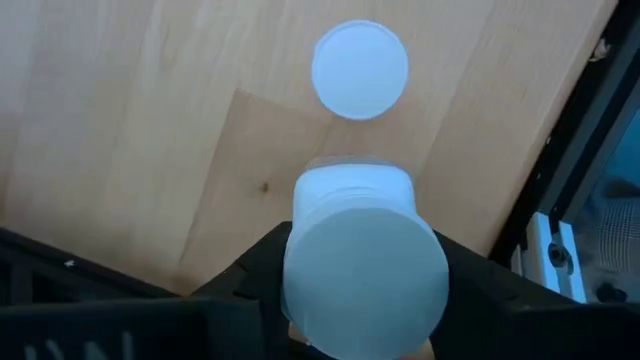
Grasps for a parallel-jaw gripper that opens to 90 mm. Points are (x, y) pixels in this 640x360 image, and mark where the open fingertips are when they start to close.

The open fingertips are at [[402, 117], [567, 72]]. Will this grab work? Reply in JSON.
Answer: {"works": false, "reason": "finger_hits_object"}

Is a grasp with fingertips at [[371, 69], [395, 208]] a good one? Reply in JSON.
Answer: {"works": false, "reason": "finger_hits_object"}

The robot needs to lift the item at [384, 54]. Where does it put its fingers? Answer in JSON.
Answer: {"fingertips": [[291, 53], [412, 114]]}

